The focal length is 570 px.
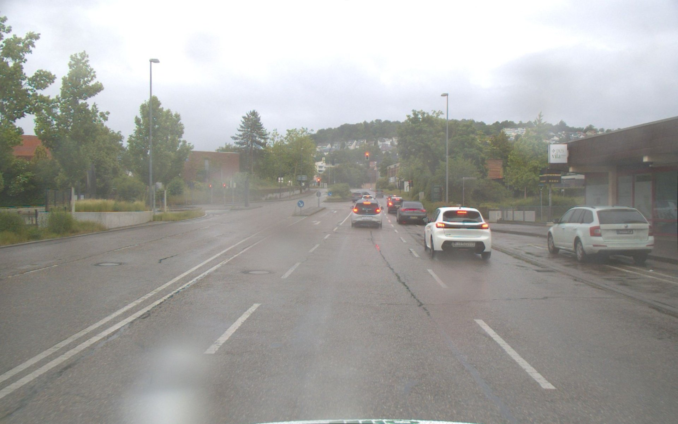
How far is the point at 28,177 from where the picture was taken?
71849 mm

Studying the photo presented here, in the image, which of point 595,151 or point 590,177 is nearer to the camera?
point 595,151

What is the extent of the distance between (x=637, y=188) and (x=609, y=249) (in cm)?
1194

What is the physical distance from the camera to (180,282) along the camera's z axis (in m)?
10.7

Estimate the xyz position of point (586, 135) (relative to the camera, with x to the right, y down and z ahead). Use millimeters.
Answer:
(10375, -3003, 24488)

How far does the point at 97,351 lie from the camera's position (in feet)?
19.3

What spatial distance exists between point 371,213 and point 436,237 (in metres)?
16.2

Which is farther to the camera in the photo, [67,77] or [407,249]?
[67,77]

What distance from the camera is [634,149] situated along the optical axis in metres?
21.4

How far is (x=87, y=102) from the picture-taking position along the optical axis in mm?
25344

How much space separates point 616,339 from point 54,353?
6.23 m

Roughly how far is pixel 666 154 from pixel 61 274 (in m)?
20.0

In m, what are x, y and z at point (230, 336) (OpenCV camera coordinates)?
(-1.31, 1.40, 6.55)

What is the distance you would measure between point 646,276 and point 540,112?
2185 inches

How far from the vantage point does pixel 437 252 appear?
15.9 meters

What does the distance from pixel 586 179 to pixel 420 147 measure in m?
31.4

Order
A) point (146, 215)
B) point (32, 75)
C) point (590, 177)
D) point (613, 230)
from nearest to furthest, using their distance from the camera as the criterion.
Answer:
point (613, 230) < point (32, 75) < point (590, 177) < point (146, 215)

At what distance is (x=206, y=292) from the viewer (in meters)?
9.68

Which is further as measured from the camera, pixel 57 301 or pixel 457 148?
pixel 457 148

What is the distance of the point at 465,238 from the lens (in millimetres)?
15667

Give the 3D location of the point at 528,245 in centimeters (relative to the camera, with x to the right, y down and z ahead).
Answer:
(661, 124, 2045)

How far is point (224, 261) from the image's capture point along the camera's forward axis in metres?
14.4

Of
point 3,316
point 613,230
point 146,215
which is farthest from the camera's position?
point 146,215
